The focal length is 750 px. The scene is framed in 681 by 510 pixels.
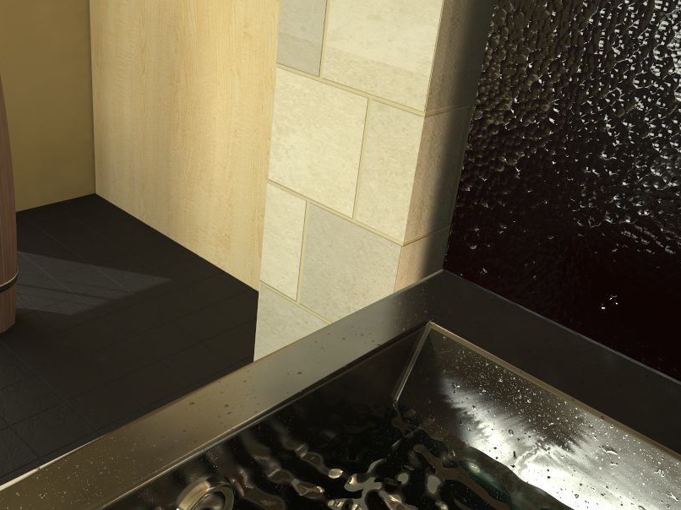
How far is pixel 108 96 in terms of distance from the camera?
300 centimetres

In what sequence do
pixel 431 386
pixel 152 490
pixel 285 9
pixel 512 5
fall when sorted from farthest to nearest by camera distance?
pixel 285 9 > pixel 512 5 > pixel 431 386 > pixel 152 490

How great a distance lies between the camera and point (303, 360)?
1.04 metres

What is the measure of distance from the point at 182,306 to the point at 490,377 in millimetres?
1615

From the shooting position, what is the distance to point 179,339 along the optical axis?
236cm

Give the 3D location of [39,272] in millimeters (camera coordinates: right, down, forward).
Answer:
(-1059, 61, 2626)

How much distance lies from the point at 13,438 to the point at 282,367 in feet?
3.89

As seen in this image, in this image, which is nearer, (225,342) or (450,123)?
(450,123)

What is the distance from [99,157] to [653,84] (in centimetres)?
245

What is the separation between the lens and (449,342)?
115 centimetres

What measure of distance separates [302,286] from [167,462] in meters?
1.19

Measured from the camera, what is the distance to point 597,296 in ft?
4.78

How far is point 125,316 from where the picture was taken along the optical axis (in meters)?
2.44

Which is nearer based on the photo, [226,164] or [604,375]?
[604,375]

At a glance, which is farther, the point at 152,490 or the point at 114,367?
the point at 114,367

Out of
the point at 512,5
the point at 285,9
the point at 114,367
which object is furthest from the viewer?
the point at 114,367

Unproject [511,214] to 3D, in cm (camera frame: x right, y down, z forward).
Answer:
(35, -8, 154)

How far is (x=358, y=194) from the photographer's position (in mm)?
1783

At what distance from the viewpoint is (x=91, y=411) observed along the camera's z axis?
6.60 ft

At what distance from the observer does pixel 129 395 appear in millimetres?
2090

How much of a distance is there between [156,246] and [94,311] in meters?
0.51

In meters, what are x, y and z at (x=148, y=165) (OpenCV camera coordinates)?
(-0.76, -0.35, 2.94)

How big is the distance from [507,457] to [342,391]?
0.25 m
